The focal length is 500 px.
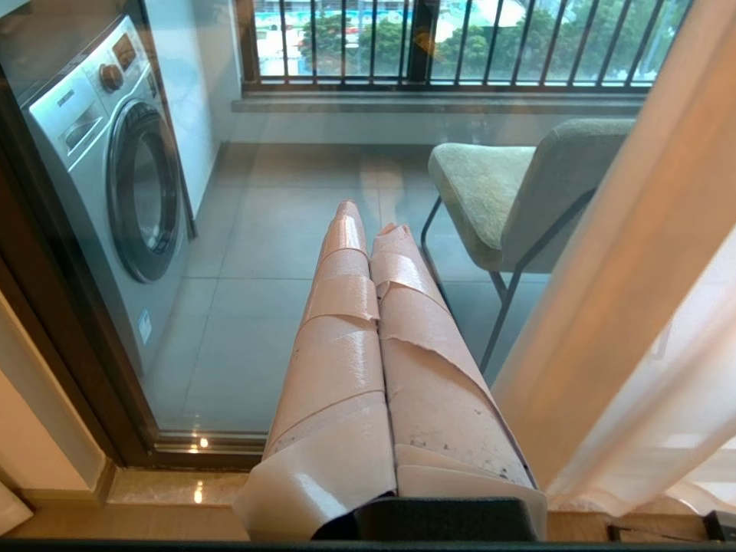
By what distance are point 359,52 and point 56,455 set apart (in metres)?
0.963

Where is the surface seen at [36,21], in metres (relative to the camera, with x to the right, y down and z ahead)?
(-0.387, -0.298, 0.544)

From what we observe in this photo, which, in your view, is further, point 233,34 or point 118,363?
point 118,363

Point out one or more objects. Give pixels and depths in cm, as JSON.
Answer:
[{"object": "padded chair", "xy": [507, 192], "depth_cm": 78.5}]

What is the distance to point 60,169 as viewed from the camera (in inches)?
26.29

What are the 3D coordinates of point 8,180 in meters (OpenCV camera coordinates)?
(-0.493, -0.132, 0.634)

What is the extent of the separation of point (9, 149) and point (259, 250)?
0.382 metres

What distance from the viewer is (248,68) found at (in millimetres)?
617

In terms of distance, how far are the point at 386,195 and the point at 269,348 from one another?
0.423m

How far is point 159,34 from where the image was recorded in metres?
0.576

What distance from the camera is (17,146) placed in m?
0.620

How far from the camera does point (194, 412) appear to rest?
3.733 feet

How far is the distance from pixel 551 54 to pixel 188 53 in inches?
17.93

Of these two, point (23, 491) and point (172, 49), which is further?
point (23, 491)

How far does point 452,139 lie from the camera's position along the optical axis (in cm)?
71.7

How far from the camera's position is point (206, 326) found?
3.074 ft

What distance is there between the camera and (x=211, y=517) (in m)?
1.146

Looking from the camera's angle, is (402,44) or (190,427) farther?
(190,427)
